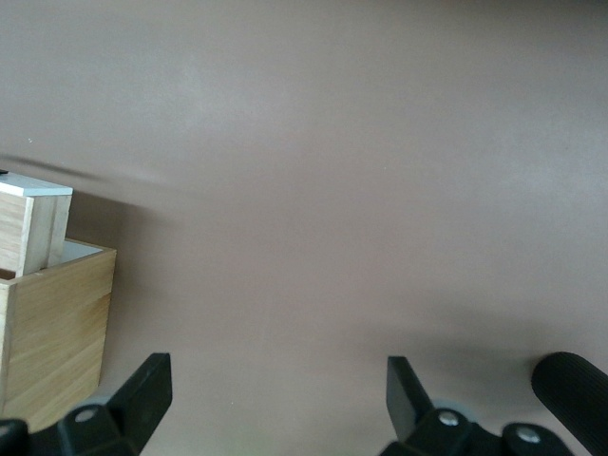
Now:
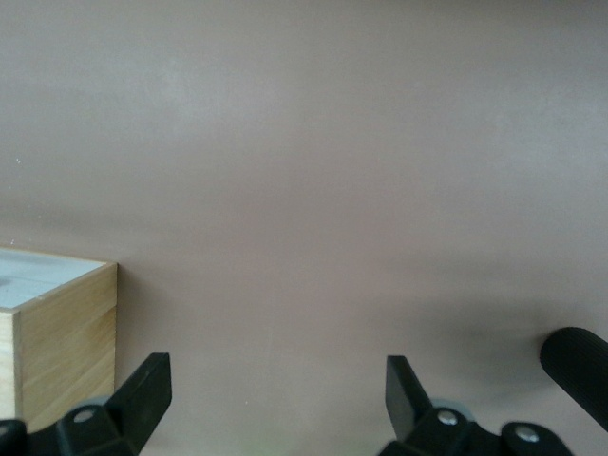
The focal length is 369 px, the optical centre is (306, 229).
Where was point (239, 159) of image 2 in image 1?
[248, 156]
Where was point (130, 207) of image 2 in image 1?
[135, 195]
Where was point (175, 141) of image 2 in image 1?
[186, 133]
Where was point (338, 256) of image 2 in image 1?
[337, 260]
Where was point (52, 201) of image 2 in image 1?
[59, 183]
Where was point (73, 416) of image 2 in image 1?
on the gripper
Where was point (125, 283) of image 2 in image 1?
[122, 271]
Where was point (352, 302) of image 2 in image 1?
[348, 309]
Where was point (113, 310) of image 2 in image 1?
[107, 296]
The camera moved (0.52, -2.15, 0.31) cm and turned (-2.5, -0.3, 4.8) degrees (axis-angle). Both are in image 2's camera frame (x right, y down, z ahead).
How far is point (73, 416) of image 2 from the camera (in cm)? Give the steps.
Same point in image 1: it moves with the camera, so can't triangulate
Estimated depth ≈ 14.1 cm
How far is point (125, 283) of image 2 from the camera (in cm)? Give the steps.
Same point in image 1: (122, 271)
Lens distortion: small
Without the rotation = (122, 271) rotated by (2.5, 0.3, -4.8) degrees = (129, 270)
Shift in y = 270 − 283 = -13 px
Pixels from centre = 270 − 229 = 41 px
Depth = (focal length × move down − pixels from centre × move ahead) ÷ shift = (369 × (-2.15) − 41 × 0.31) ÷ (-13) = (-793.35 − 12.71) ÷ (-13) = -806.06 ÷ (-13) = 62.0 cm
